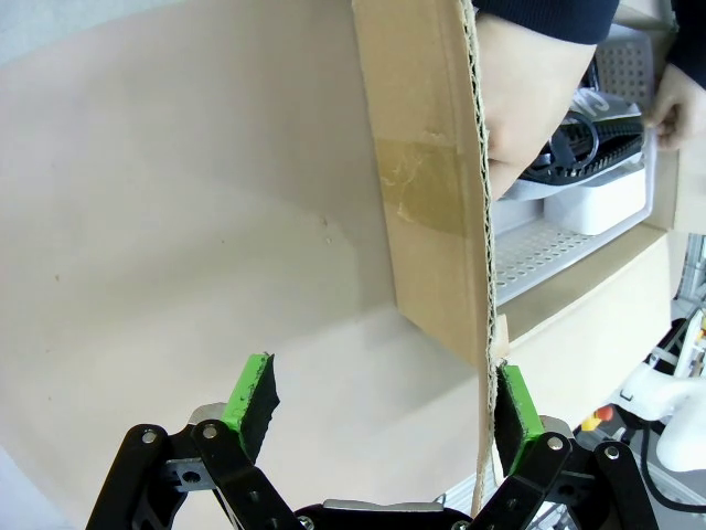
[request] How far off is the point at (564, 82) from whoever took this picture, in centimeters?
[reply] 18.8 cm or so.
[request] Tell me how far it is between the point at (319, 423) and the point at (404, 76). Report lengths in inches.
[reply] I get 11.5 in.
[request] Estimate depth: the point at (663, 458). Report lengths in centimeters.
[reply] Maybe 55.4 cm.
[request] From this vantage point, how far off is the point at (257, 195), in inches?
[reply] Approximately 10.3 in.
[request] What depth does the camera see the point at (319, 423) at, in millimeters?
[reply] That's 347 mm.
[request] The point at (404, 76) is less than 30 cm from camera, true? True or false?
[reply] true
